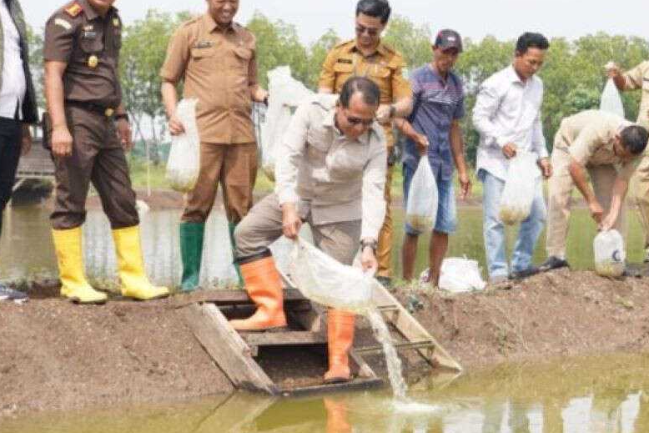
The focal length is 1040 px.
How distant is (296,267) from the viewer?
209 inches

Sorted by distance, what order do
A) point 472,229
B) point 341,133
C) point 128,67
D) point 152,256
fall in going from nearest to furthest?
point 341,133
point 152,256
point 472,229
point 128,67

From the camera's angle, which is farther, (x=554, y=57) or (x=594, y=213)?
(x=554, y=57)

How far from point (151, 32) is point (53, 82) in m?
42.1

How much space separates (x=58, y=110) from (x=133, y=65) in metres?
43.3

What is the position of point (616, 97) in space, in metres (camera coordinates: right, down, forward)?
(2.27, -0.92, 8.12)

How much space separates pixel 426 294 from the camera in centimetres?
684

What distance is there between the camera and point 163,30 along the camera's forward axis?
1839 inches

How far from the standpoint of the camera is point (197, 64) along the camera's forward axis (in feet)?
20.7

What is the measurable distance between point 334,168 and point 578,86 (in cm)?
4559

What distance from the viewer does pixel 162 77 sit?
646 centimetres

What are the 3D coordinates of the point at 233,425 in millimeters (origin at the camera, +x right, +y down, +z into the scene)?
(-427, 984, 4854)

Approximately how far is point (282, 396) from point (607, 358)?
2540 millimetres

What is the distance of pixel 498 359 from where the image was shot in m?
6.63

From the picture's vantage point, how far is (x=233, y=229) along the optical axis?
21.2 feet

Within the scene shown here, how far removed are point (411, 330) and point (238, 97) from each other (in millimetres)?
1760

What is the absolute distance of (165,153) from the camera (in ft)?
205

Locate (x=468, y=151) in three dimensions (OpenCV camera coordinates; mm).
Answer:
(7019, -3170, 50854)

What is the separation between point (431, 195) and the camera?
23.1 ft

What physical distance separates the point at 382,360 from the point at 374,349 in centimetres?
24

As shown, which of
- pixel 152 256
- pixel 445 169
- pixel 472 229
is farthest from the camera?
pixel 472 229

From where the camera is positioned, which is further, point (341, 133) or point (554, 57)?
point (554, 57)

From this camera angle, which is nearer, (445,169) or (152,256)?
(445,169)
